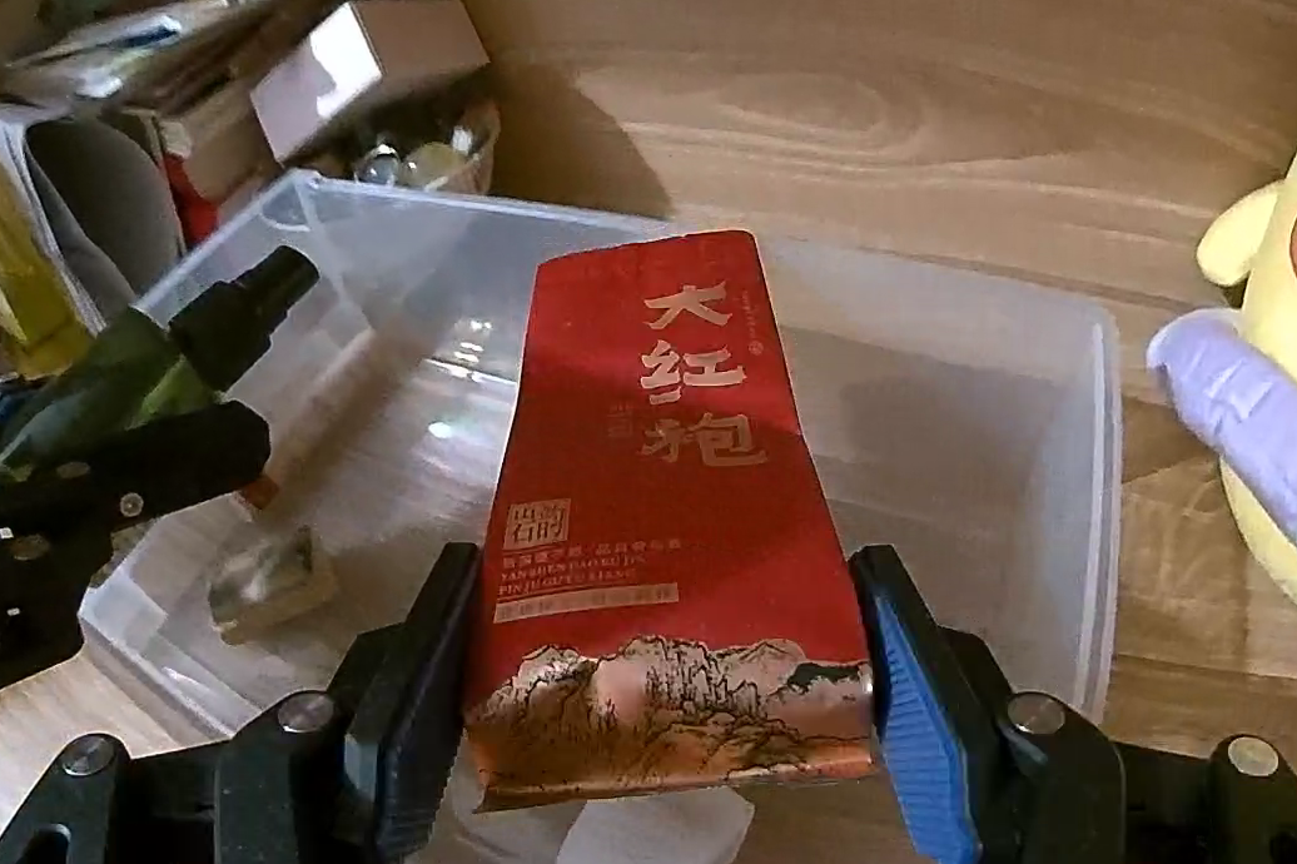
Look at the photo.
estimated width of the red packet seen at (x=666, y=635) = 5.3 centimetres
